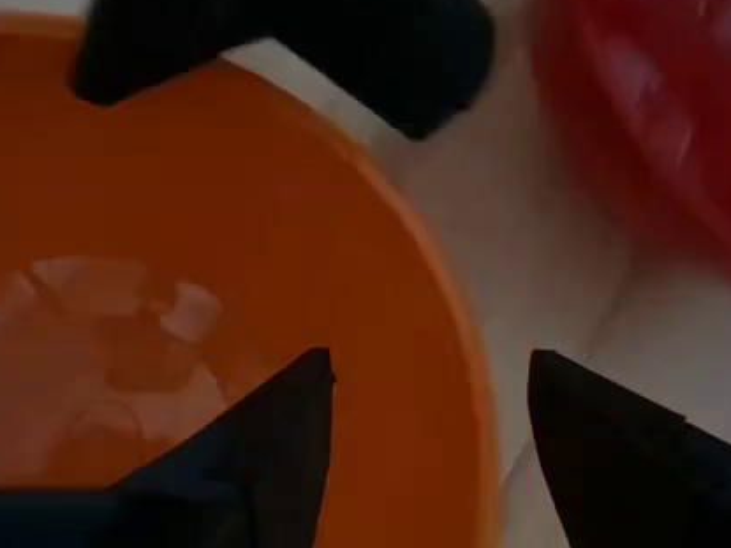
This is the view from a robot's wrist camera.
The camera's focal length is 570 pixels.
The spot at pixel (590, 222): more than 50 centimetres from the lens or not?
No
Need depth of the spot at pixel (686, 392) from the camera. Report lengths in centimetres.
27.8 centimetres
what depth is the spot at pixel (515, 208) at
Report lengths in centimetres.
27.6 centimetres
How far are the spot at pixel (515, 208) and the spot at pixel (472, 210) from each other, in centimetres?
2.2 centimetres
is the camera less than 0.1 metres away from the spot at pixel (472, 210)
No
